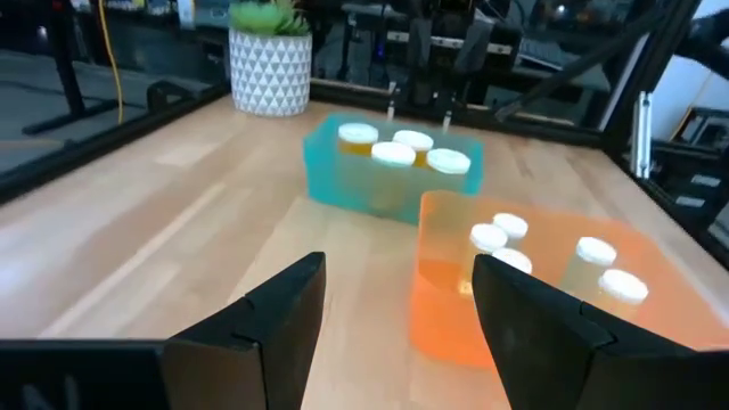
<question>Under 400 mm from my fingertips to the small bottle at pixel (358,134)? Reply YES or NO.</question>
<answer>YES</answer>
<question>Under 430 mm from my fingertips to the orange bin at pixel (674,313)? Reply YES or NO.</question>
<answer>YES</answer>
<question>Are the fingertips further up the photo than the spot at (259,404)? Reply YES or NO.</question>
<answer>YES</answer>
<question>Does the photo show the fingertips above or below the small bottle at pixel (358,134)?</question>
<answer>below</answer>
